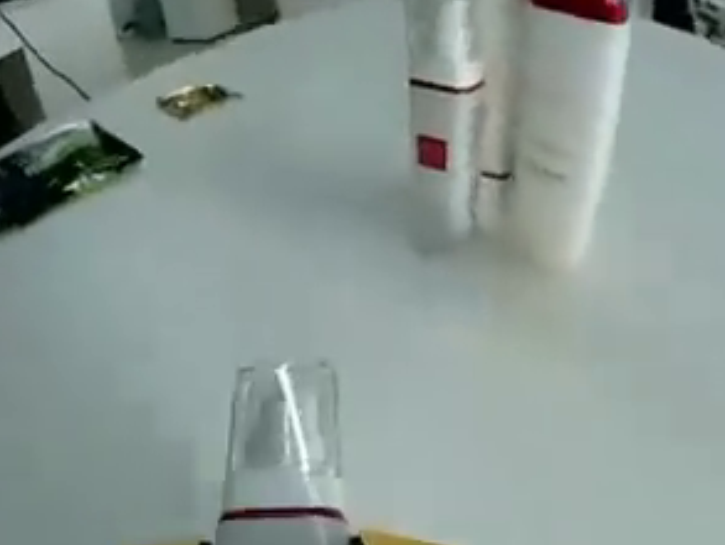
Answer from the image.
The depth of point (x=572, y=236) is 0.224m.
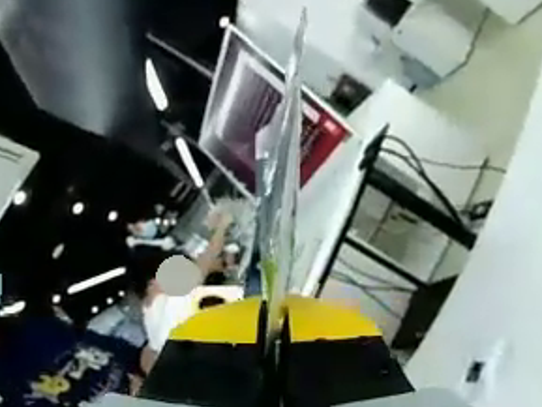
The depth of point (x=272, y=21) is 4.250m.
